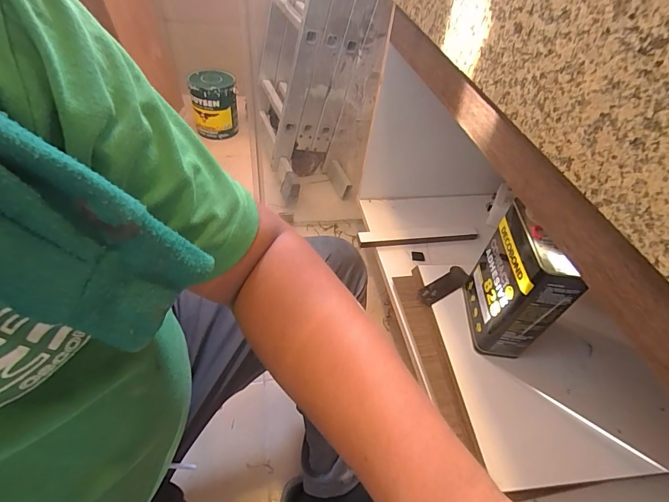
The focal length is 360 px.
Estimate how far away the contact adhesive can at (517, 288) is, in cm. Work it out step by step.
Opposite edges: (475, 350), (568, 258)
Real size ~ 23.3 cm
Size in pixels = sqrt((568 - 475)**2 + (350 - 258)**2) = 131 px
Distance from the camera = focal length * real size / size in pixels = 360 * 23.3 / 131 = 64.0 cm
